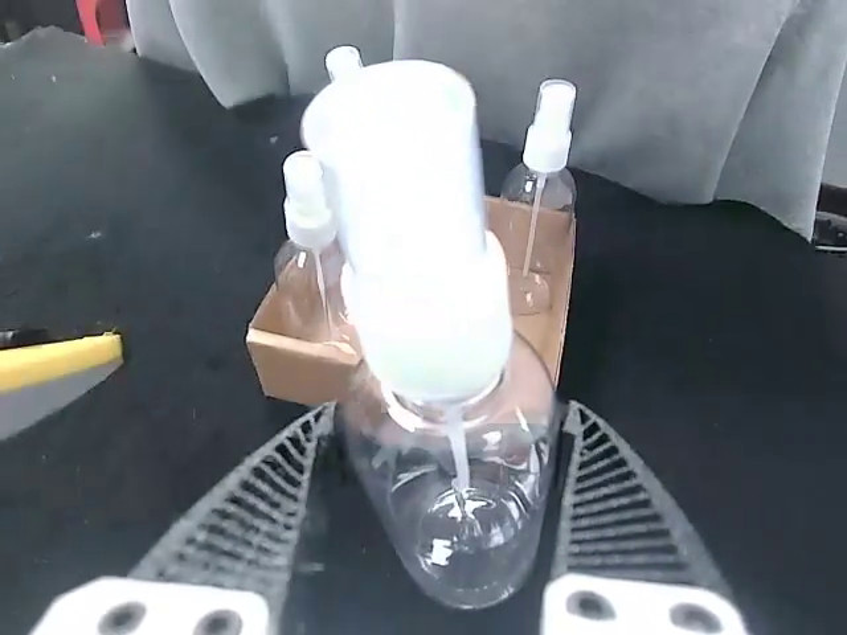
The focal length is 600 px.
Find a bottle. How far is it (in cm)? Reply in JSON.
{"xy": [539, 181], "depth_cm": 32.3}
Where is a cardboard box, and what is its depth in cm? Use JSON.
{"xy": [298, 371], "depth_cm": 29.8}
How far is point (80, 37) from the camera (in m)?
0.572
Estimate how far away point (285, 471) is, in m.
0.099
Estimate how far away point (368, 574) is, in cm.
26.7
